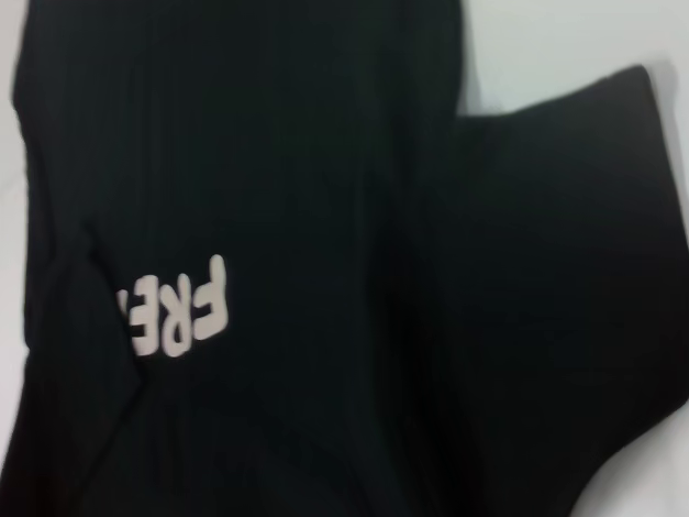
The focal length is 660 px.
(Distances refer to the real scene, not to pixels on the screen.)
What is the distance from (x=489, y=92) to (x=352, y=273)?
4.07 inches

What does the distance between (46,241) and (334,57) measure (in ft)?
1.139

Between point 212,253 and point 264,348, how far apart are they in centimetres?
8.0

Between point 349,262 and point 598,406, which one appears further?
point 349,262

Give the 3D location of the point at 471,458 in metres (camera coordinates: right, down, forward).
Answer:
(0.050, 0.079, 0.263)

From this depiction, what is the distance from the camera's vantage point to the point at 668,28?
0.236m

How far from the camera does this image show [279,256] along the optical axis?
36.1 cm

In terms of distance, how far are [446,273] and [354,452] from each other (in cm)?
9.2

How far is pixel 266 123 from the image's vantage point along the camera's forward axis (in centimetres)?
38.9

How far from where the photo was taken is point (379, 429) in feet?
0.964

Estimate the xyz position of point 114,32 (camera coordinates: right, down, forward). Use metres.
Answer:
(-0.190, -0.187, 0.559)

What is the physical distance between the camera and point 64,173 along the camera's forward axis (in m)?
0.577

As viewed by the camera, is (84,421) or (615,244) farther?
(84,421)

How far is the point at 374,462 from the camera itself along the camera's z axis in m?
0.293

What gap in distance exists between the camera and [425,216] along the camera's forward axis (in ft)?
0.965

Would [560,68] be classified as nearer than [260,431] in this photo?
Yes

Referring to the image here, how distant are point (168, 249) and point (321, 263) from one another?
0.150m

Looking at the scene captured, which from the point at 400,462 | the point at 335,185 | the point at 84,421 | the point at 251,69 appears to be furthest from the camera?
the point at 84,421

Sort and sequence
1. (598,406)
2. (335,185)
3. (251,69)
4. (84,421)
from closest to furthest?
(598,406)
(335,185)
(251,69)
(84,421)

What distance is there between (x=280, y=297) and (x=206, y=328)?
6.9cm

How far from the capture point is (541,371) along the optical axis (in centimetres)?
24.9

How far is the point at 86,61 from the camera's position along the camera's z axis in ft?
1.928

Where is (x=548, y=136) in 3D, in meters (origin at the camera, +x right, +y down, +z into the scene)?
(0.080, -0.048, 0.261)
